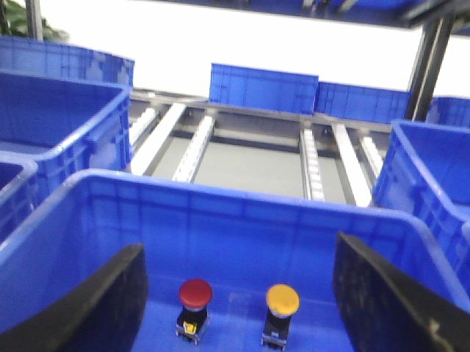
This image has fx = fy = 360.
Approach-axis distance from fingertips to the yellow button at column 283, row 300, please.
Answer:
~23.2 cm.
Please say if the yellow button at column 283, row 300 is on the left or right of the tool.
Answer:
Right.
